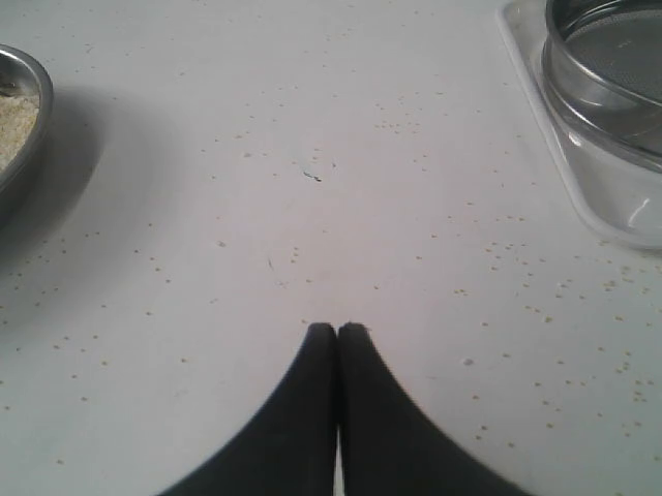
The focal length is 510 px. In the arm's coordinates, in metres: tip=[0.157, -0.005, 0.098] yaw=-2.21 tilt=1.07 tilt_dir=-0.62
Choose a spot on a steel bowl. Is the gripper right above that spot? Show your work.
Steel bowl: pixel (24, 76)
Spot straight below the gripper: (340, 490)
Offset right in the image ≈ -0.221 m
Offset up in the image ≈ 0.263 m
Image right, in the arm's axes = (cos(yaw), sin(yaw)) = (cos(-2.21), sin(-2.21)) = (-0.597, -0.803)
Image up, in the arm's axes = (-sin(yaw), cos(yaw)) = (0.803, -0.597)
Move = offset right × image right + offset up × image up = -0.221 × (-0.597, -0.803) + 0.263 × (0.803, -0.597) = (0.343, 0.020) m
Goal = tip + move = (0.157, -0.005) + (0.343, 0.020) = (0.500, 0.015) m
Length of the move = √(0.343² + 0.020²) = 0.344 m
Lined up (within 0.02 m)? 0.344 ≥ 0.02, so no
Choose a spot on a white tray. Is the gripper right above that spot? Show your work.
White tray: pixel (614, 193)
Spot straight below the gripper: (340, 490)
Offset right in the image ≈ 0.161 m
Offset up in the image ≈ 0.156 m
Image right, in the arm's axes = (cos(yaw), sin(yaw)) = (cos(-2.21), sin(-2.21)) = (-0.597, -0.803)
Image up, in the arm's axes = (-sin(yaw), cos(yaw)) = (0.803, -0.597)
Move = offset right × image right + offset up × image up = 0.161 × (-0.597, -0.803) + 0.156 × (0.803, -0.597) = (0.029, -0.222) m
Goal = tip + move = (0.157, -0.005) + (0.029, -0.222) = (0.186, -0.227) m
Length of the move = √(0.029² + (-0.222)²) = 0.224 m
Lined up (within 0.02 m)? 0.224 ≥ 0.02, so no
